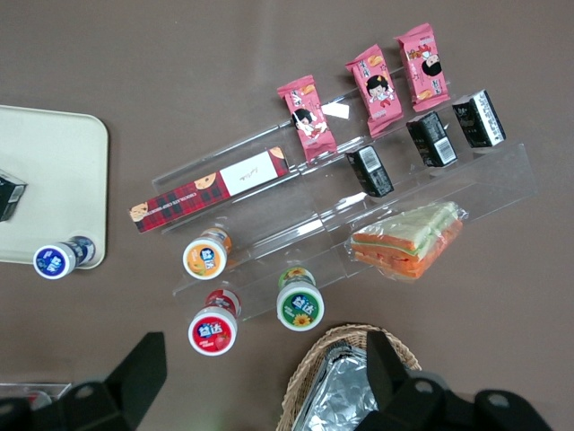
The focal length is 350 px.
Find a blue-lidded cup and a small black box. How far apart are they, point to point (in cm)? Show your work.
Blue-lidded cup: at (56, 259), depth ~ 53.1 cm
Small black box: at (369, 171), depth ~ 46.6 cm
Gap in the image plane ~ 48.7 cm
Depth gap = 53.1 - 46.6 = 6.5 cm
Total distance = sqrt(gap in the image plane**2 + depth gap**2) = sqrt(48.7**2 + 6.5**2) = 49.1 cm
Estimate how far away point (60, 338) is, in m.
0.64
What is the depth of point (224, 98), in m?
0.59
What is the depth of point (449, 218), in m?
0.44
